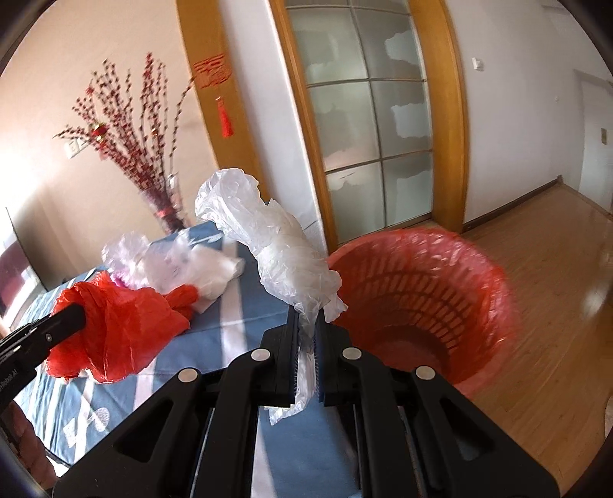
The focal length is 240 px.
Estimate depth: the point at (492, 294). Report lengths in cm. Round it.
24 cm

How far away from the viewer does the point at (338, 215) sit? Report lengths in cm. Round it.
148 cm

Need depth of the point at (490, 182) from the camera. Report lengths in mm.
1314 mm

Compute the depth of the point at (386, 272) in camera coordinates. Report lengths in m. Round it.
0.40 m

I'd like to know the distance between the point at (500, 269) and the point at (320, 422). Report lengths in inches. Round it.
12 in

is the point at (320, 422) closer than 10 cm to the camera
no

